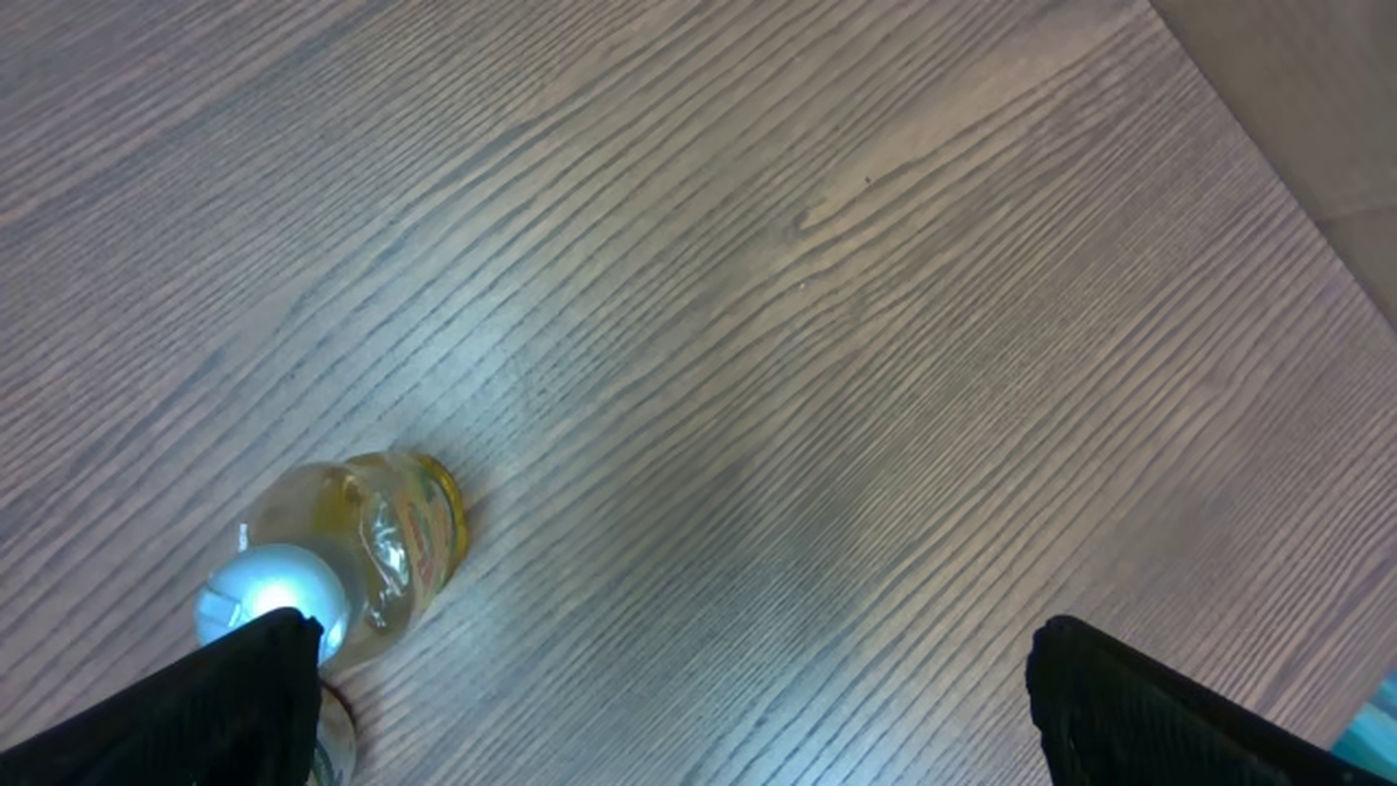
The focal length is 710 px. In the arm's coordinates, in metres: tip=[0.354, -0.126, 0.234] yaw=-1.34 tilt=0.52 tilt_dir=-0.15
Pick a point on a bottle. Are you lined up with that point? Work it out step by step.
Bottle: pixel (352, 538)
Where the gripper would land: (587, 491)
Offset right in the image ≈ -0.070 m
Offset up in the image ≈ 0.000 m
Image right, in the arm's axes = (cos(yaw), sin(yaw)) = (cos(-1.34), sin(-1.34)) = (0.229, -0.973)
Image up, in the arm's axes = (-sin(yaw), cos(yaw)) = (0.973, 0.229)
Move = offset right × image right + offset up × image up = -0.070 × (0.229, -0.973) + 0.000 × (0.973, 0.229) = (-0.016, 0.068) m
Goal = tip + move = (0.354, -0.126) + (-0.016, 0.068) = (0.338, -0.058) m
Distance to move = √((-0.016)² + 0.068²) = 0.070 m
Lined up (within 0.02 m)? 0.070 ≥ 0.02, so no
